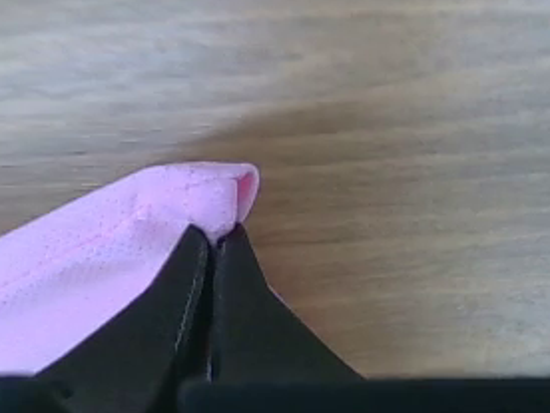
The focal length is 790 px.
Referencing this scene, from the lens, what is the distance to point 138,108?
197mm

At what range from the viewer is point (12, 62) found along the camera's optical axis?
19.8 cm

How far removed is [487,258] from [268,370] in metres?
0.125

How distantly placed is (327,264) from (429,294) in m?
0.026

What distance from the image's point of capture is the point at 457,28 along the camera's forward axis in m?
0.183

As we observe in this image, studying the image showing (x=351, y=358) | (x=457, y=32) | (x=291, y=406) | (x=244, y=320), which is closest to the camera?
(x=291, y=406)

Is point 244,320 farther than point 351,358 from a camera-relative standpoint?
No

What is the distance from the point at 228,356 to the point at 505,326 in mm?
130

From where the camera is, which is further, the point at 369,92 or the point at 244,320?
the point at 369,92

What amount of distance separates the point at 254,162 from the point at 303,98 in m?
0.020

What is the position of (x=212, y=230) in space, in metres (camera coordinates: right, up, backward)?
(-0.013, -0.005, -0.158)

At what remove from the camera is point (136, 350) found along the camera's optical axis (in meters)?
0.088

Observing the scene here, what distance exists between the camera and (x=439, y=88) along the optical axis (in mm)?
187

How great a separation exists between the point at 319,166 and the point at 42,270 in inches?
2.87

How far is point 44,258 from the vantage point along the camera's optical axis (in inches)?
7.60

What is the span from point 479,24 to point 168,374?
0.131 meters

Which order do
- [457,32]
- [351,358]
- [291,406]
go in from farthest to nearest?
[351,358] > [457,32] > [291,406]

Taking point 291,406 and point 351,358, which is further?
point 351,358

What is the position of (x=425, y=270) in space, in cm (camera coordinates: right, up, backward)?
(3.7, -1.6, -19.9)

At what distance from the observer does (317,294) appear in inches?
8.03

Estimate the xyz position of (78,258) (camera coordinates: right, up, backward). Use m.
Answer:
(-0.047, -0.012, -0.188)

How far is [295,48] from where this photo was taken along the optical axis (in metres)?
0.188

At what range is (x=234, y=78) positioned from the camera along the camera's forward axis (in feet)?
0.630
